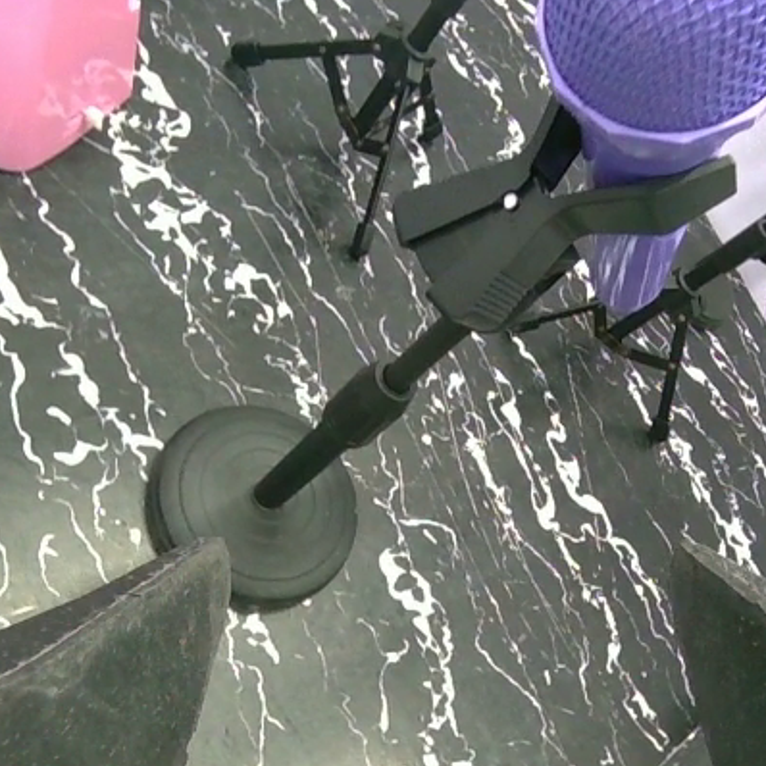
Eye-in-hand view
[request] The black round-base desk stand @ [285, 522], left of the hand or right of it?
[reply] Left.
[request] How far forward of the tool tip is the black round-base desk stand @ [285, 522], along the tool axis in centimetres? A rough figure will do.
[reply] 14 cm.
